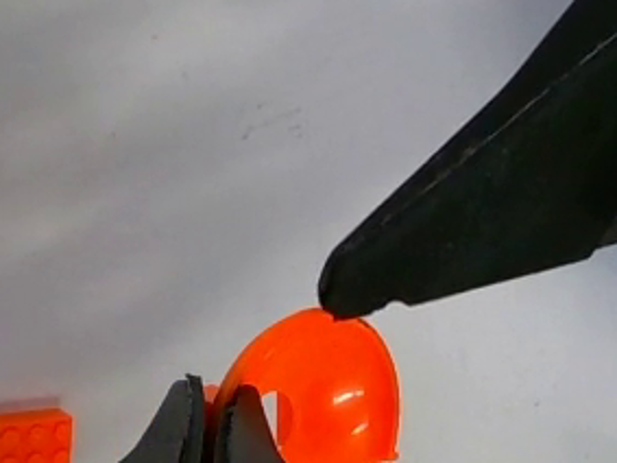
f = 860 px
**Question:** Give the depth of point column 389, row 162 relative to the camera.
**Answer:** 13.1 in

**Question:** Give the depth of point column 410, row 232 relative to the camera.
**Answer:** 5.4 in

**Question:** Give the depth of point column 386, row 328 relative to the camera.
**Answer:** 13.6 in

**Question:** Give the depth of point column 345, row 348 relative to the camera.
**Answer:** 6.2 in

**Question:** Give the depth of point column 550, row 212 relative to the camera.
**Answer:** 6.0 in

**Question:** Give the depth of point column 253, row 90 relative to the camera.
**Answer:** 11.2 in

**Question:** what is distance of point column 456, row 99 to the camera
**Answer:** 14.0 in

